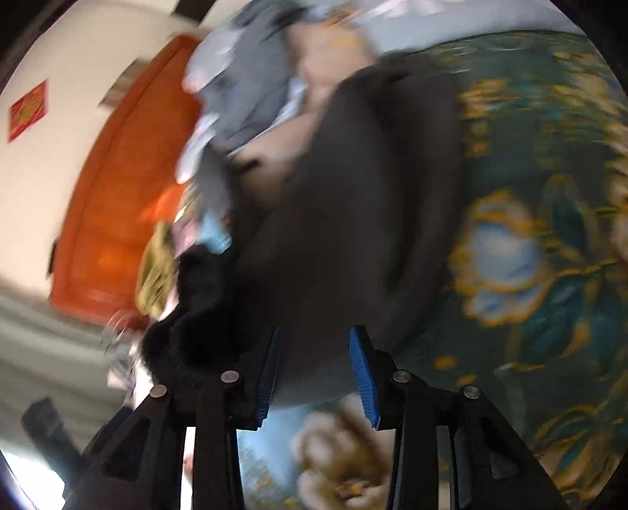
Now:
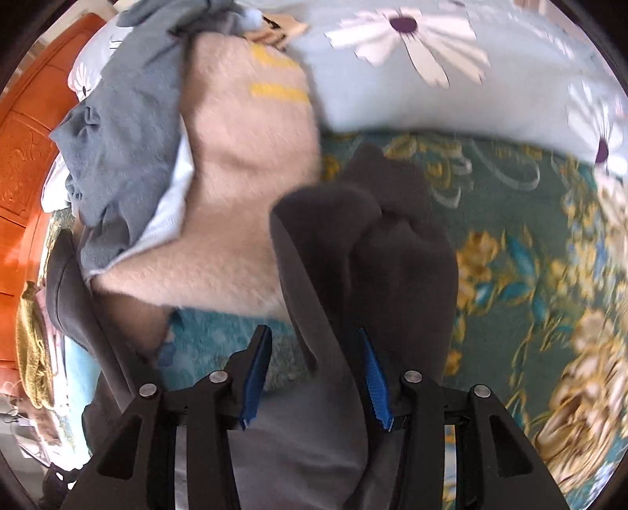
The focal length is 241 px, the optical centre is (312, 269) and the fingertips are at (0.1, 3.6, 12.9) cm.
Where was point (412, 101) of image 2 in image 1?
[423, 30]
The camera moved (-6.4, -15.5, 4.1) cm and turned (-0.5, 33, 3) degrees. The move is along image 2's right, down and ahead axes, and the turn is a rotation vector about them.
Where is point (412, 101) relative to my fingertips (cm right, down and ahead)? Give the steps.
Match in image 1: (423, 30)
Lens distortion: too large to triangulate
Depth by eye ≈ 15.2 cm
Right of the camera ≈ 8.3 cm
Down from the camera ≈ -14.0 cm
Offset = (right, down, depth) − fingertips = (8.3, -14.0, 15.2) − (0.1, 3.6, 12.9) = (8.2, -17.6, 2.3) cm
Between the fingers? no
